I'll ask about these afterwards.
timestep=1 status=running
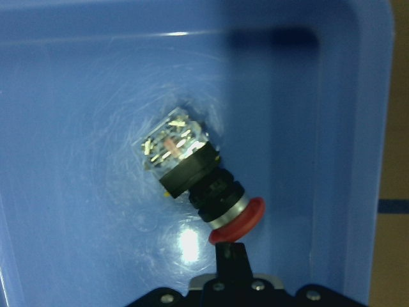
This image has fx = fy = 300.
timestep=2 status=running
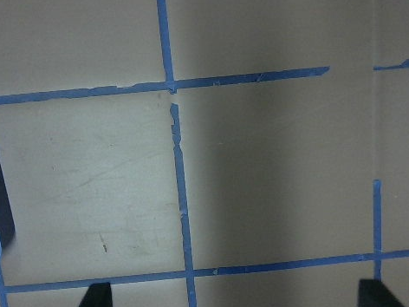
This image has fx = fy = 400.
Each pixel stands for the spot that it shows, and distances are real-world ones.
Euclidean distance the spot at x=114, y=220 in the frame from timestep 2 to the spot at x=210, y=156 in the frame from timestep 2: 14.4 centimeters
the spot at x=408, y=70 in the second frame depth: 47.0 centimeters
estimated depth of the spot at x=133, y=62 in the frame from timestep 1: 17.8 centimeters
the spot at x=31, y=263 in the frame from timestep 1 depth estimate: 21.1 centimeters
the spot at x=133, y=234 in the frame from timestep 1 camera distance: 20.3 centimeters
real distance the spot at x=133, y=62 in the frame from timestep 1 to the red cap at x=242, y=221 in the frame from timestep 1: 11.4 centimeters
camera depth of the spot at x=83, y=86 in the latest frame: 46.4 centimeters
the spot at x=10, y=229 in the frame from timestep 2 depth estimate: 49.9 centimeters
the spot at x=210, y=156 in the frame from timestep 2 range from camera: 48.6 centimeters
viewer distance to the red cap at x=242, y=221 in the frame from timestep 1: 16.7 centimeters
